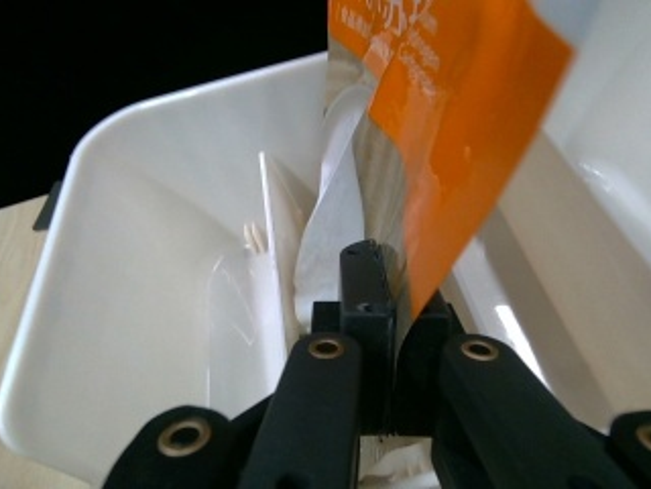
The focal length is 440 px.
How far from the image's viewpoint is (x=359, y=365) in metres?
0.066

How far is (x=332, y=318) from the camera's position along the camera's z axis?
8.9 centimetres

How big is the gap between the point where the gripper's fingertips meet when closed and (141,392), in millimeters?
94

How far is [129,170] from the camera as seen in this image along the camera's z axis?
0.179 meters

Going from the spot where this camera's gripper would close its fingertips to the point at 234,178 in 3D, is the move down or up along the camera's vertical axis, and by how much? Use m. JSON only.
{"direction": "up", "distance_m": 0.039}

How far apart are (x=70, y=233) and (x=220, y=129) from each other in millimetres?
72

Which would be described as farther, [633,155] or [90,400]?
[633,155]

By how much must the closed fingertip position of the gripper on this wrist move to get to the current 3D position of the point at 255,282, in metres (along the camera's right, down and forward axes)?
(-0.046, 0.010, 0.112)

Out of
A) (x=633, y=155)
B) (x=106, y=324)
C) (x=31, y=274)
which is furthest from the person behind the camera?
(x=31, y=274)

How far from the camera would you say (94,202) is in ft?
0.522

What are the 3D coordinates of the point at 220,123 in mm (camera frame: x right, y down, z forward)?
(-43, -50, 183)

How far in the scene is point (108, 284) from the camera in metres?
0.153

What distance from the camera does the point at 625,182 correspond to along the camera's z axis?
20.6 cm

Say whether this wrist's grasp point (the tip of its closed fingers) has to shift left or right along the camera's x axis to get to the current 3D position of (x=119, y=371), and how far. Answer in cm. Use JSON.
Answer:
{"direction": "left", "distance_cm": 7.8}

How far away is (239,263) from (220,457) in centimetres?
18.1

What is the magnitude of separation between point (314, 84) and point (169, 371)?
12.7 cm

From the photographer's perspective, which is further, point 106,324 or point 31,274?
point 31,274

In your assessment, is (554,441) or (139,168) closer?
(554,441)

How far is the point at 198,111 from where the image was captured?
0.177 metres

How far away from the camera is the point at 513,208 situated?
20.1 cm

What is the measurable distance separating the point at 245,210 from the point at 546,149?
0.449ft

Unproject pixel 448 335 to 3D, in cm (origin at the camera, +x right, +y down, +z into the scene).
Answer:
(2.2, 1.6, 7.7)

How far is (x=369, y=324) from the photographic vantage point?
0.254 feet

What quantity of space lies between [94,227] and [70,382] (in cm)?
5.6

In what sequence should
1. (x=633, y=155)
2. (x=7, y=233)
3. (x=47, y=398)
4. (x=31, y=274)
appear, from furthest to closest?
(x=7, y=233), (x=31, y=274), (x=633, y=155), (x=47, y=398)

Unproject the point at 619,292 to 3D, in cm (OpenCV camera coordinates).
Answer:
(9.6, 1.6, 14.2)

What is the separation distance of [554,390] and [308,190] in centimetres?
13.3
